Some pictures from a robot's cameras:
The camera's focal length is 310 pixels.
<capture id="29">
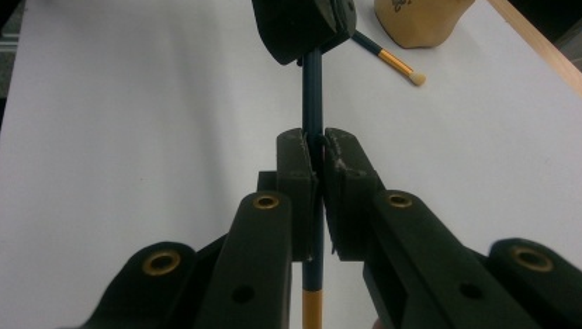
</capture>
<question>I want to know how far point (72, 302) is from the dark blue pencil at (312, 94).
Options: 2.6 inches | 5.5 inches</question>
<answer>5.5 inches</answer>
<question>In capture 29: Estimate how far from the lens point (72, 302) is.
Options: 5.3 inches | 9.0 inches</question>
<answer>5.3 inches</answer>
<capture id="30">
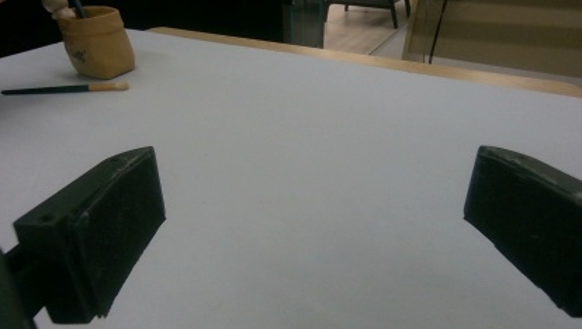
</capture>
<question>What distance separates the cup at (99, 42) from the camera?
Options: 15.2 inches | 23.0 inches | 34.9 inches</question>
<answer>15.2 inches</answer>
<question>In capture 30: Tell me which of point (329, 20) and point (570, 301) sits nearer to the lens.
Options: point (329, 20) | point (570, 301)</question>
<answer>point (570, 301)</answer>
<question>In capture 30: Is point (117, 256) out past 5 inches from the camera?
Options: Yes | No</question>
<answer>No</answer>
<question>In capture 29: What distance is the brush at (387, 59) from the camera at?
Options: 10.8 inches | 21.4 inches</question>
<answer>10.8 inches</answer>
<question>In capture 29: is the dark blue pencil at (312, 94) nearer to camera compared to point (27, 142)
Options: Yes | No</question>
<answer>Yes</answer>
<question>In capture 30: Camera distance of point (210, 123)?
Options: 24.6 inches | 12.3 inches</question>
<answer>12.3 inches</answer>
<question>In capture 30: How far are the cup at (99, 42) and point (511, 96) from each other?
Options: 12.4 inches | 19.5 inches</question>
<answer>19.5 inches</answer>
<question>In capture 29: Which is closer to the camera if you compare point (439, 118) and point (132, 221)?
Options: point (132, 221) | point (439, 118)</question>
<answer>point (132, 221)</answer>
